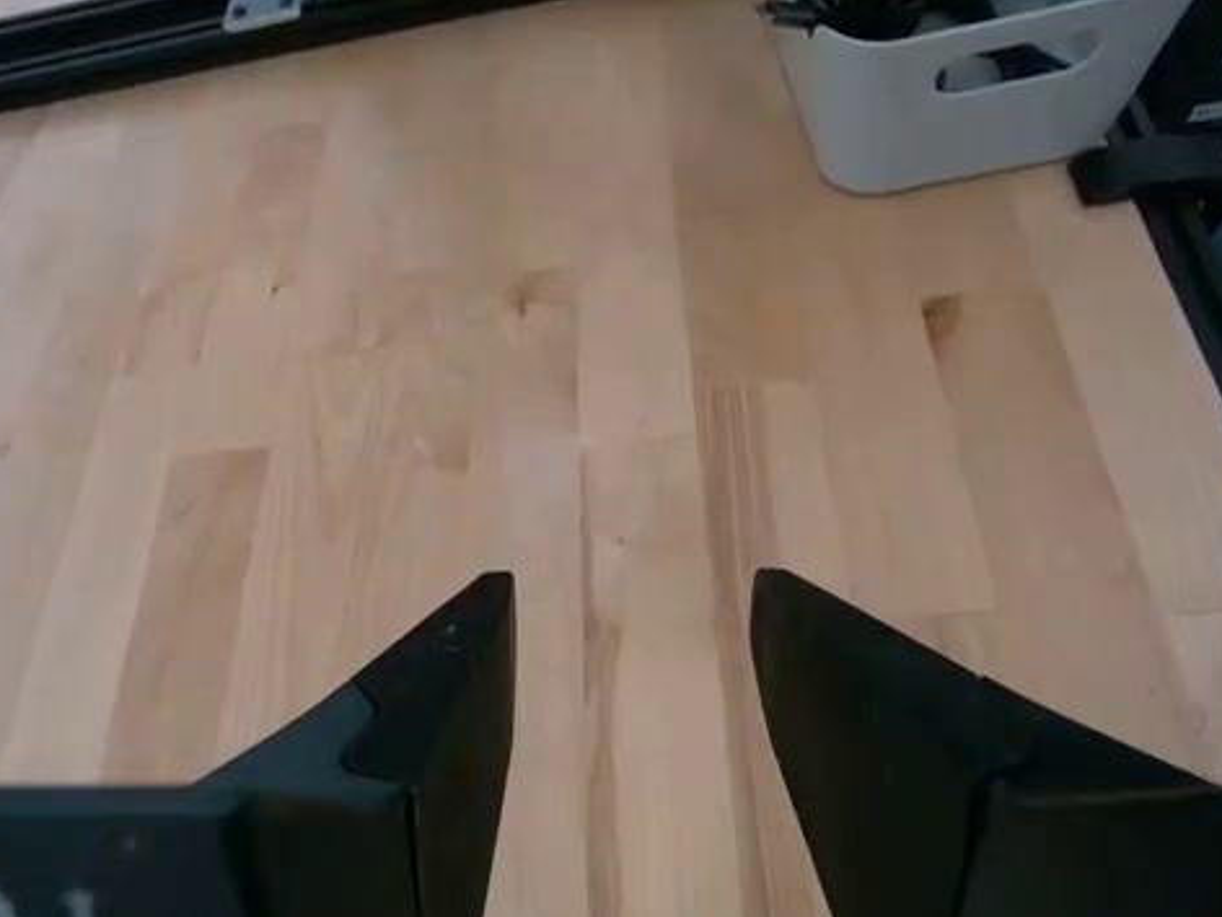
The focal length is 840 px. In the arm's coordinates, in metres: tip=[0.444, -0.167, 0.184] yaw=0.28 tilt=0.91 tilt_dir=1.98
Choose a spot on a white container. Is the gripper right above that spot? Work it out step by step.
White container: pixel (902, 135)
Going straight down, the gripper lands at: (688, 835)
Gap right in the picture ≈ 0.109 m
Gap up in the picture ≈ 0.250 m
Picture right, in the arm's axes = (cos(yaw), sin(yaw)) = (cos(0.28), sin(0.28)) = (0.961, 0.276)
Picture up, in the arm's axes = (-sin(yaw), cos(yaw)) = (-0.276, 0.961)
Move = gap right * picture right + gap up * picture up = 0.109 * (0.961, 0.276) + 0.250 * (-0.276, 0.961) = (0.036, 0.270) m
New position = tip + move = (0.444, -0.167) + (0.036, 0.270) = (0.480, 0.103) m
Distance to move = sqrt(0.036^2 + 0.270^2) = 0.272 m
Lined up (within 0.02 m)? 0.272 >= 0.02, so no
